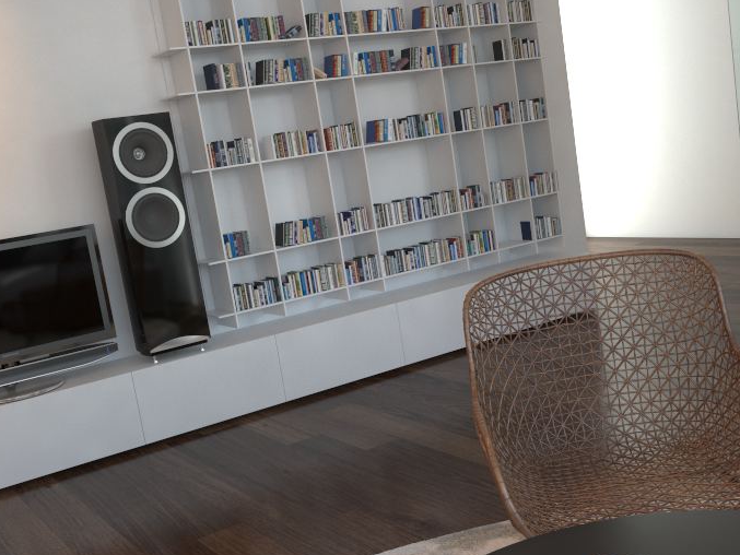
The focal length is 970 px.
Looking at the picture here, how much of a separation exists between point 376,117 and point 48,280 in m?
1.82

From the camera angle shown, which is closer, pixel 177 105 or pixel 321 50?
pixel 177 105

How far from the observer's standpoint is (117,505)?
11.0 ft

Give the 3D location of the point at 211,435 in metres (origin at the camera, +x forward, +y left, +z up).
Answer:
(4.03, 0.65, -0.65)

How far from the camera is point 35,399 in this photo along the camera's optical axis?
374 cm

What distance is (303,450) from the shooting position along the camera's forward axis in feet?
11.9

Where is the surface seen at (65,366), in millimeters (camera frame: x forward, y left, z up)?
(3952, 1221, -358)

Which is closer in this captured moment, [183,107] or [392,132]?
[183,107]

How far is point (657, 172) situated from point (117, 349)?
4940mm

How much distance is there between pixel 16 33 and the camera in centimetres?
400

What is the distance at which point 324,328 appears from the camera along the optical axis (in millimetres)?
4372

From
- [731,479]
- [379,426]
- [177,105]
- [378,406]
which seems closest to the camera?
[731,479]

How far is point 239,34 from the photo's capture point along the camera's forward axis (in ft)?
14.0

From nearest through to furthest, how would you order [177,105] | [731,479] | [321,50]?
[731,479]
[177,105]
[321,50]

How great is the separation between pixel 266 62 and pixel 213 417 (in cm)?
157

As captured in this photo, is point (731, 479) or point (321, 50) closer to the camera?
point (731, 479)

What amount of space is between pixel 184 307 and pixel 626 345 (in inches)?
78.6

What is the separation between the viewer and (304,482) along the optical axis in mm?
3275

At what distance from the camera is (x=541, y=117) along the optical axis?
5168 mm

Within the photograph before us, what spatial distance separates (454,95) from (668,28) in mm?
2909

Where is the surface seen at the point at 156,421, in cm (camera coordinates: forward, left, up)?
(399, 87, -59)

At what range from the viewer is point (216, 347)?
4.15 meters

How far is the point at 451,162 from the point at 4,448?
2.46m
